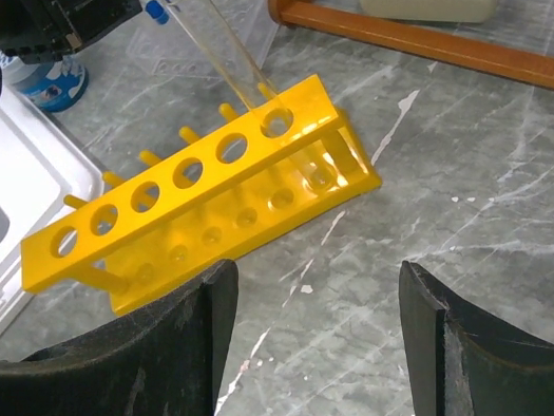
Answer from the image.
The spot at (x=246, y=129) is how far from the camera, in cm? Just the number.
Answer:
28.6
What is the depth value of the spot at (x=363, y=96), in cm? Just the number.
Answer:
37.0
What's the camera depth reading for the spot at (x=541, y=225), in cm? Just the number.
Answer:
27.2
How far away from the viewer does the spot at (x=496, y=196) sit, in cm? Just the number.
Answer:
29.2
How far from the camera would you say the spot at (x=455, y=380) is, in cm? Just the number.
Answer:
7.4
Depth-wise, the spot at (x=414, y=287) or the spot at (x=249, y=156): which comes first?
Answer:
spot at (x=414, y=287)
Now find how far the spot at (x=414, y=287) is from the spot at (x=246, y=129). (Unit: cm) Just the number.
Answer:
19.1
